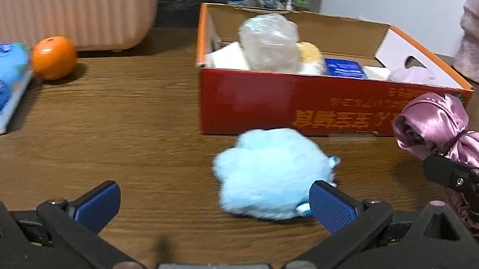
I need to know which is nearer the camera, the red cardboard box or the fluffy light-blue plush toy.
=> The closer one is the fluffy light-blue plush toy.
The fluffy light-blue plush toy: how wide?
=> Somewhere near 8.9 centimeters.
